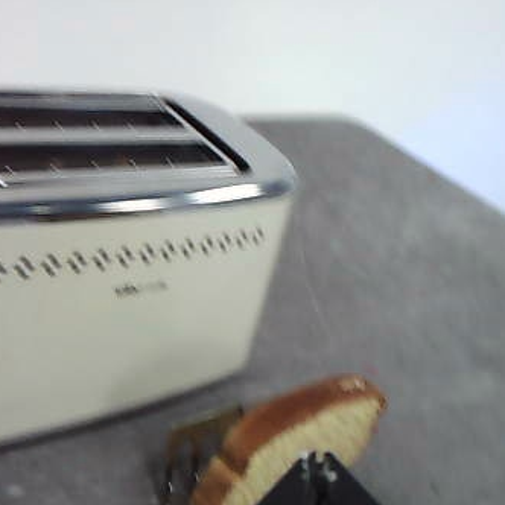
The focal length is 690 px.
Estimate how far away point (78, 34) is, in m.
0.81
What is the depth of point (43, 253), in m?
0.35
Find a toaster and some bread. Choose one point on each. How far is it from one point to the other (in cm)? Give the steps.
Toaster: at (64, 253), depth ≈ 36.0 cm
Bread: at (330, 416), depth ≈ 33.7 cm
Gap across the image ≈ 16.1 cm
Depth gap = 36.0 - 33.7 = 2.3 cm
Distance = √(gap across the image² + depth gap²) = √(16.1² + 2.3²) = 16.3 cm
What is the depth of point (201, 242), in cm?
41.7
